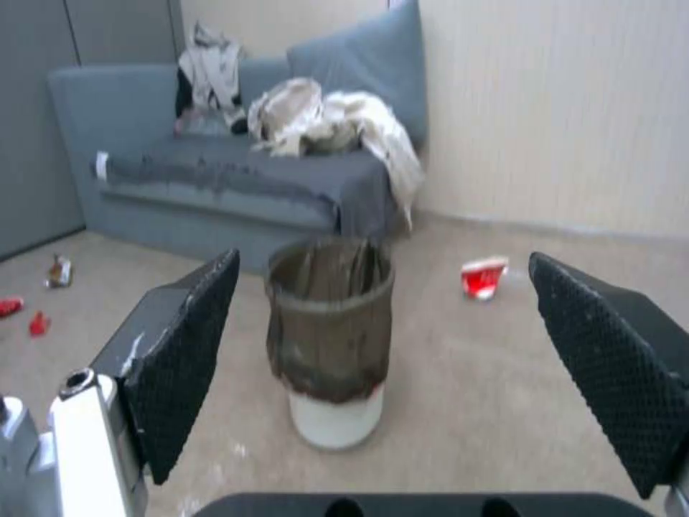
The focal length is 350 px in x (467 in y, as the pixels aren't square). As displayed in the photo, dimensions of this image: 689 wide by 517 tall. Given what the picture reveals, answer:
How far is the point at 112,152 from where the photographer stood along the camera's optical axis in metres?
1.678

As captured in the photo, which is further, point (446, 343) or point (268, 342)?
point (446, 343)

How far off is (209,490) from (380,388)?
0.345 metres

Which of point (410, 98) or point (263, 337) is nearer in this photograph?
point (263, 337)

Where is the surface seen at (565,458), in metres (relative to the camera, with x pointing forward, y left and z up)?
(0.657, -0.405, -0.266)

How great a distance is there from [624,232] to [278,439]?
4.883 feet

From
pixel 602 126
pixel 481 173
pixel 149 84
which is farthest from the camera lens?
pixel 149 84

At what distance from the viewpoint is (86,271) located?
1.412 metres

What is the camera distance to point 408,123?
5.029 feet

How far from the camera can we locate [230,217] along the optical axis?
1.281 m

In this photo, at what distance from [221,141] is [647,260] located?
5.730 ft

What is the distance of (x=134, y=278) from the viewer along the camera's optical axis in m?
1.337

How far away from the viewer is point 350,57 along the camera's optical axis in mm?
1527

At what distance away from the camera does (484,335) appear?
0.968 meters

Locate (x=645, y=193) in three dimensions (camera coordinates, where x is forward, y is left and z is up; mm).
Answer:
(1359, -1151, 212)

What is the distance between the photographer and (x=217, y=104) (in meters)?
1.859

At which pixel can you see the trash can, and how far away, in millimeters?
(331, 352), 600 millimeters

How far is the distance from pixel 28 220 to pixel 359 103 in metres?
1.552
